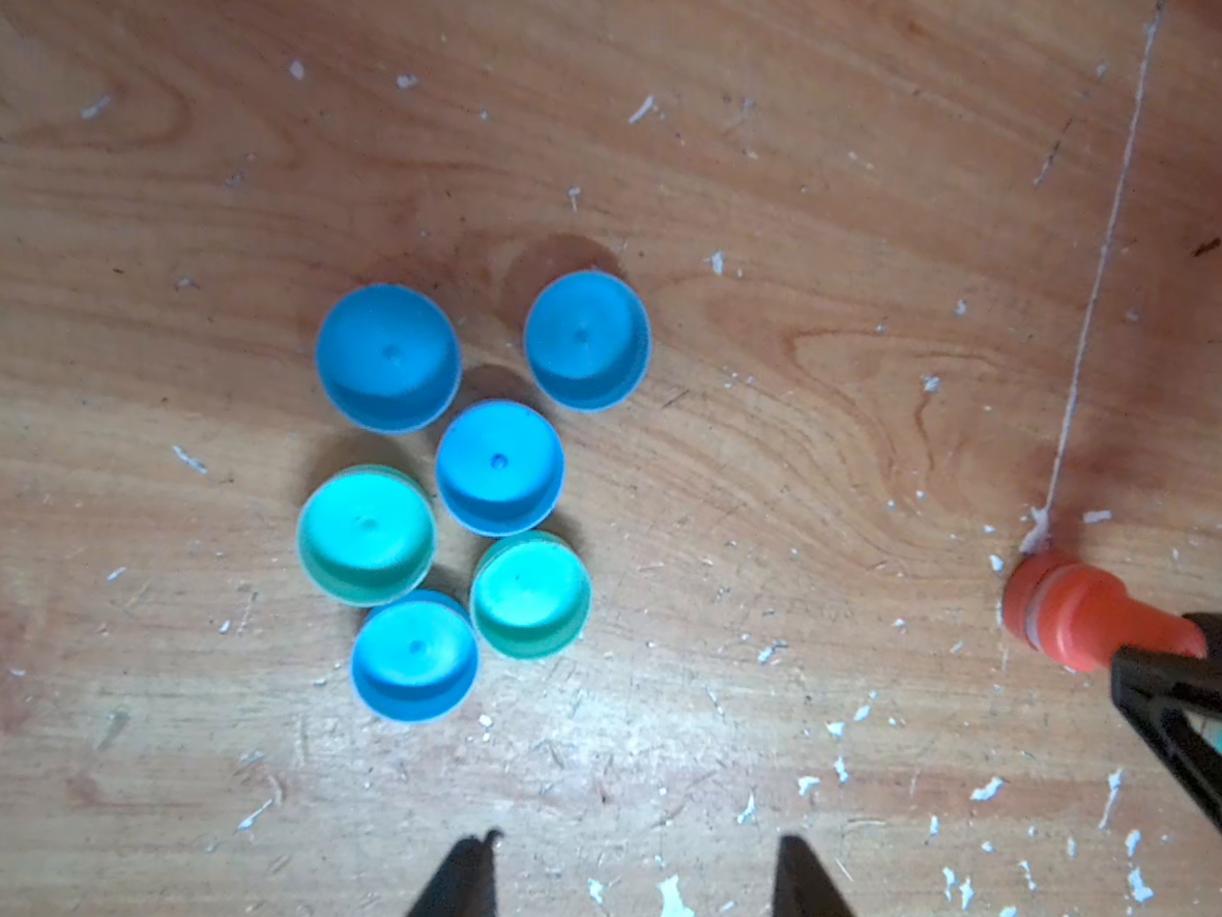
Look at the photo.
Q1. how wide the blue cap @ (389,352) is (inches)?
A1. about 1.1 in

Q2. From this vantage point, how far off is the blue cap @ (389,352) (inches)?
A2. about 5.3 in

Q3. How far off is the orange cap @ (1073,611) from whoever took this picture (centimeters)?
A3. about 18.4 cm

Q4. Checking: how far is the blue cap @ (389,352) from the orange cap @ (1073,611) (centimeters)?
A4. about 18.0 cm

